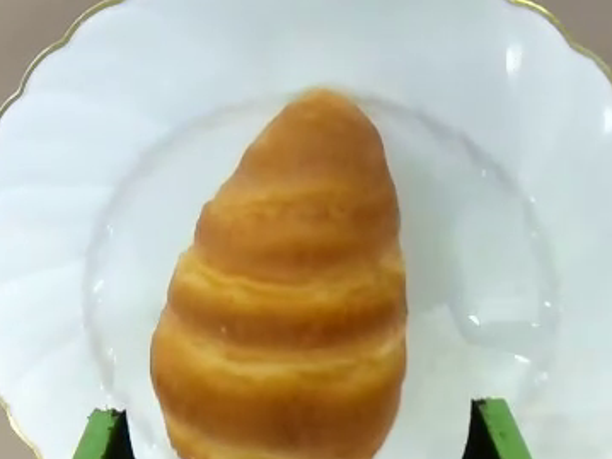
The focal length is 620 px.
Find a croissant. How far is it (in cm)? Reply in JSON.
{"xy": [278, 340], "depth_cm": 14.2}
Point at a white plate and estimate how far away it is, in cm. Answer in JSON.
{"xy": [539, 209], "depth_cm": 15.5}
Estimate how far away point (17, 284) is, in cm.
18.2
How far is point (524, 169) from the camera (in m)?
0.15
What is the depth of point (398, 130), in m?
0.15
